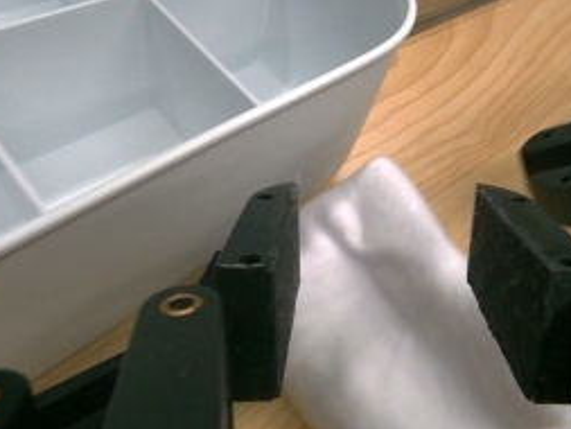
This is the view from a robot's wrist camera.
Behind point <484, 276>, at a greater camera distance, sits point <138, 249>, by 0.071 metres.
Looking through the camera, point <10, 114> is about 0.233 metres away.
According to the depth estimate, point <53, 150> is 0.256 metres from the camera.
